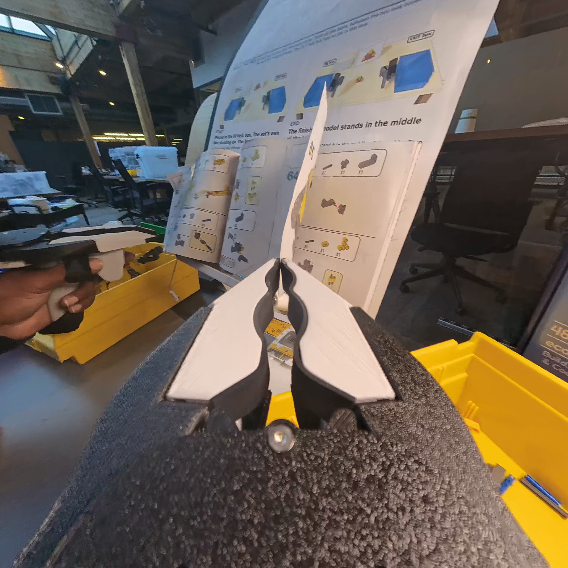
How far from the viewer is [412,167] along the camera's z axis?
155 mm

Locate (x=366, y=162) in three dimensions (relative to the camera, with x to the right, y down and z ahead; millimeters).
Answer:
(60, -88, 173)

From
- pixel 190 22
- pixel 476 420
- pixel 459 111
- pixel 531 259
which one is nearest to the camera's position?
pixel 476 420

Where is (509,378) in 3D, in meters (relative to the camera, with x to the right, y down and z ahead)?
(0.217, 0.091, 0.229)

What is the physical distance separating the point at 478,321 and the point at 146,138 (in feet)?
19.340

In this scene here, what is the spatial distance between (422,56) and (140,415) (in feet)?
0.795

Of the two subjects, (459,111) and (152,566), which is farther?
(459,111)

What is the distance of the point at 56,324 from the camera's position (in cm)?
28.2

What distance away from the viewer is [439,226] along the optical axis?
1.740 meters

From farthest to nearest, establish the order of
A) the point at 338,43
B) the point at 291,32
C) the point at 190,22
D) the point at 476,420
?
1. the point at 190,22
2. the point at 476,420
3. the point at 291,32
4. the point at 338,43

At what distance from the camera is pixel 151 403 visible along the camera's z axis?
0.062 meters

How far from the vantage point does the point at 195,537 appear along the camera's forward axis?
0.128ft

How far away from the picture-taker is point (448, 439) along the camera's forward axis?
0.055 meters

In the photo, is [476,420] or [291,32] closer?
[291,32]

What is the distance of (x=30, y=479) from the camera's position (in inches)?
9.51

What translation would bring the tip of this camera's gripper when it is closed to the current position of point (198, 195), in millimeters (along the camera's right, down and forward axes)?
(-101, -90, 127)

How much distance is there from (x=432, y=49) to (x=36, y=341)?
0.564 meters

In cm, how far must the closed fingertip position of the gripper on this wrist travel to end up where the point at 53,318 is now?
29.5

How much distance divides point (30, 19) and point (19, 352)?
19.091ft

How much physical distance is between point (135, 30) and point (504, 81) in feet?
18.222

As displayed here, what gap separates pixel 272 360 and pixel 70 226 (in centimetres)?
251.8

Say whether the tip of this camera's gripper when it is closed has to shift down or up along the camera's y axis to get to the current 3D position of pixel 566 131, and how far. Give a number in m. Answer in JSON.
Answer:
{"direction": "up", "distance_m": 0.541}

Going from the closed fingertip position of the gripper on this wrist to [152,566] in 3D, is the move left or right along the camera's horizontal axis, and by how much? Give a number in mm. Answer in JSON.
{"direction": "left", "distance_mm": 20}

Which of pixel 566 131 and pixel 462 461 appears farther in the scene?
pixel 566 131

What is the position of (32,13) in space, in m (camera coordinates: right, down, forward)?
(-3.477, -3.748, 3.297)

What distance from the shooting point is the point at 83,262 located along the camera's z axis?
0.874ft

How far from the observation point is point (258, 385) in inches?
2.80
